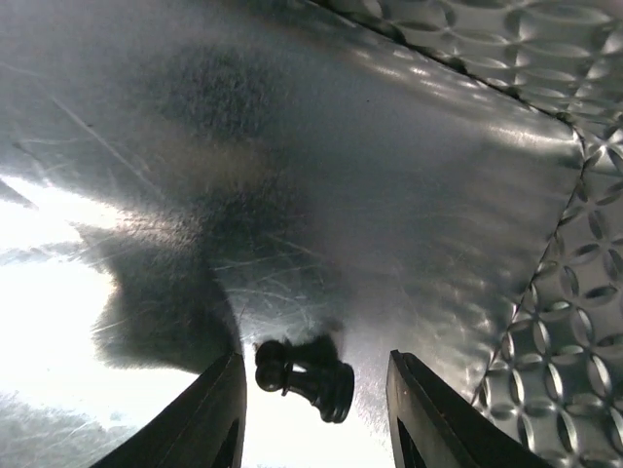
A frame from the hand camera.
What's the z-distance of the pawn from the camera? No need to be exact.
Answer:
Looks like 10cm.
